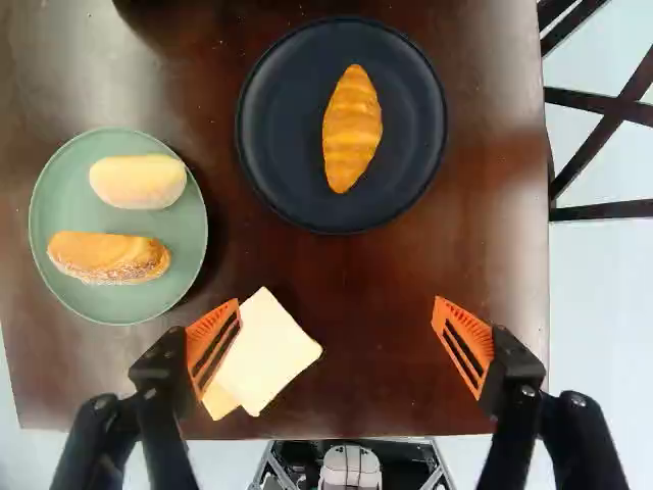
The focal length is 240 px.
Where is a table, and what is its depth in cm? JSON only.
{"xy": [408, 277], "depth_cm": 31.5}
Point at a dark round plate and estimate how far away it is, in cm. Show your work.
Pixel: (281, 169)
Edge pixels: (256, 188), (428, 62)
Span in pixels = sqrt((428 - 256)^2 + (188 - 62)^2) = 213 px
Physical span ≈ 25.4 cm
Depth = focal length * physical span / span in pixels = 240 * 25.4 / 213 = 28.6 cm
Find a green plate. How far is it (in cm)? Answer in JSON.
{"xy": [77, 218], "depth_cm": 32.6}
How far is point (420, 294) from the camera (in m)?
0.32
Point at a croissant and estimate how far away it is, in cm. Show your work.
Pixel: (353, 129)
Edge pixels: (352, 65), (352, 186)
Span in pixels = 186 - 65 = 121 px
Physical span ≈ 13.4 cm
Depth = focal length * physical span / span in pixels = 240 * 13.4 / 121 = 26.6 cm
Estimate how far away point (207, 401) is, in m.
0.31
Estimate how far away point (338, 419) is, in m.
0.33
